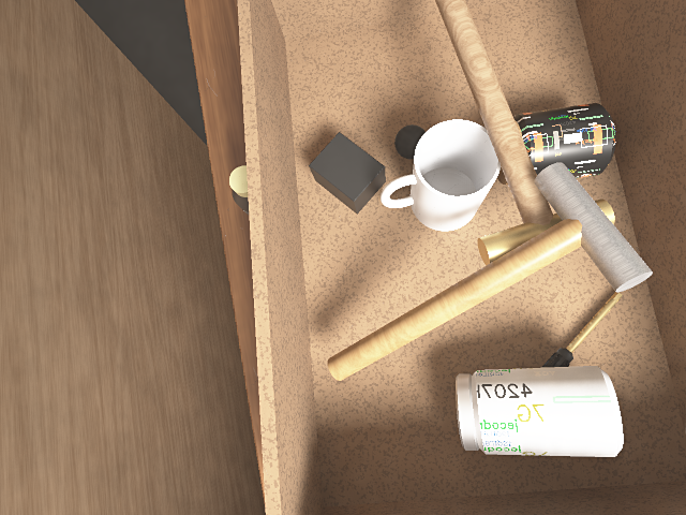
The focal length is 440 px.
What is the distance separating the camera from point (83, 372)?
618 mm

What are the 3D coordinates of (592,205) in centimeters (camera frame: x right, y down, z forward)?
(19.2, -4.0, 33.8)

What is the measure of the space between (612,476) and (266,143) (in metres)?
0.477

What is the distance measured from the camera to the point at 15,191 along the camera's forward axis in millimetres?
574

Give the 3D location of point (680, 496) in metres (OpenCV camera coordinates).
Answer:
(0.307, 0.217, 0.399)

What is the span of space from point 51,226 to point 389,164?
48.5 cm

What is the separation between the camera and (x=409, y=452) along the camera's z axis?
18.50 inches

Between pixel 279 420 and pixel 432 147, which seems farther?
pixel 432 147

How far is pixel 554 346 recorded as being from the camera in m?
0.476

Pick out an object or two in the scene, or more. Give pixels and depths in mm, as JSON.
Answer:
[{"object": "hammer", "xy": [512, 268], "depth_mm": 357}, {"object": "jar", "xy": [568, 138], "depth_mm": 444}]

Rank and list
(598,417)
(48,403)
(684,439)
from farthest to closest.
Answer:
(48,403) → (684,439) → (598,417)

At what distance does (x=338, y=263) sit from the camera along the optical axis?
522mm

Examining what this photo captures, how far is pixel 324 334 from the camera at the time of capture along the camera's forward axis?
0.506 meters

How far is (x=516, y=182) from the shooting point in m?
0.386

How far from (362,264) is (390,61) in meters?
0.270

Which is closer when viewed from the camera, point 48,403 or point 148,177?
point 48,403

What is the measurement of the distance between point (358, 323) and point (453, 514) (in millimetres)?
208

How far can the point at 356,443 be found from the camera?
0.478m
